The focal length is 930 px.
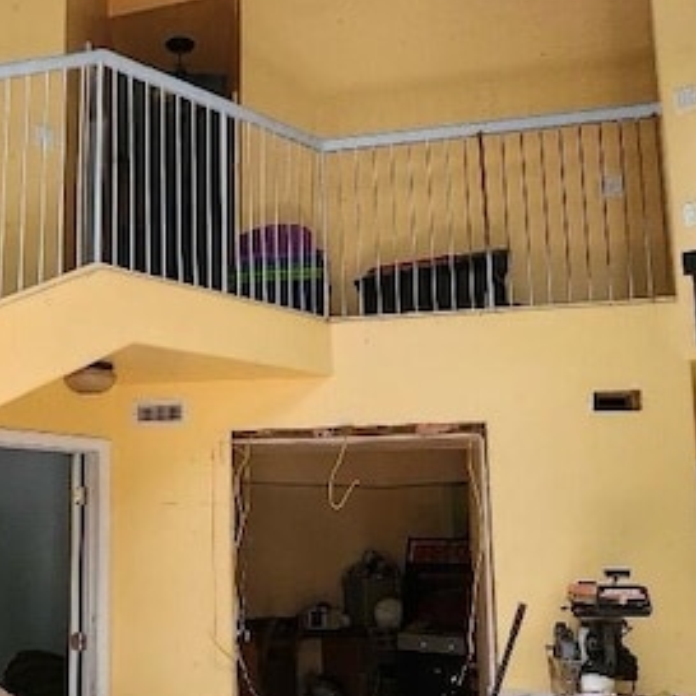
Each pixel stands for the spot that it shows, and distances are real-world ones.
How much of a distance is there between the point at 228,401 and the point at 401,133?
5.31ft

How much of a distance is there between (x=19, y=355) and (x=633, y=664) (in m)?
2.81

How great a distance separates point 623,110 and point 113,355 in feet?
9.04

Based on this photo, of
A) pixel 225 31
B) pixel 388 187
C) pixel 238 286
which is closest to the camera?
pixel 238 286

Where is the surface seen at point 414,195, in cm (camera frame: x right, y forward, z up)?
(37, 603, 94)

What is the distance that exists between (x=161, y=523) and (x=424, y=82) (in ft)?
10.9

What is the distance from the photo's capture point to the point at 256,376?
4.81 m

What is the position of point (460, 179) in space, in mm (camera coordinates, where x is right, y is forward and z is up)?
(648, 6034, 1025)

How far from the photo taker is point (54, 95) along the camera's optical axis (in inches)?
186

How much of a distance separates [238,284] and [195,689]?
209 cm

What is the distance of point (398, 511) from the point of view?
825 centimetres

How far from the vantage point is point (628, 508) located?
4.63 m

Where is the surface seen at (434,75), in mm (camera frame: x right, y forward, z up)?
(506, 6253, 1728)

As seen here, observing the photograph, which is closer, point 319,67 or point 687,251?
point 687,251

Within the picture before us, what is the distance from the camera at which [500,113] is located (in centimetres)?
618

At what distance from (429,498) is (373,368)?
11.9 feet

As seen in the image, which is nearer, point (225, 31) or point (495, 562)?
point (495, 562)

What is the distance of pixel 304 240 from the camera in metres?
5.21

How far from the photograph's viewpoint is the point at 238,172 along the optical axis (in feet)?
17.6

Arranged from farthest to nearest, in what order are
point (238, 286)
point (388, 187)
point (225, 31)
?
1. point (225, 31)
2. point (388, 187)
3. point (238, 286)

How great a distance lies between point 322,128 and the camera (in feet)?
20.7

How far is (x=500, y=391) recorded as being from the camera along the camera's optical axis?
4.79 meters
